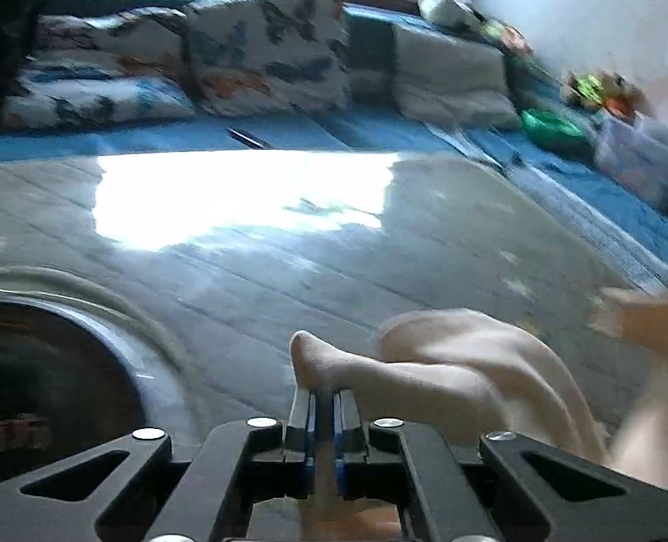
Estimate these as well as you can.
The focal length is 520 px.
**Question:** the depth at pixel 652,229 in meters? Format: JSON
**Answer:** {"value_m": 1.55}

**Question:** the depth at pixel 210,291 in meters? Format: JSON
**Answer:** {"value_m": 0.35}

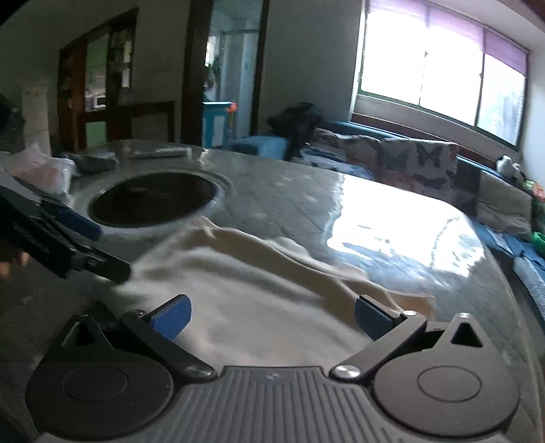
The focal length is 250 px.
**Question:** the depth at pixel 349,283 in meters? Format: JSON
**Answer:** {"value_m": 0.21}

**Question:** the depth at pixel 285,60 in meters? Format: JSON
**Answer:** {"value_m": 1.71}

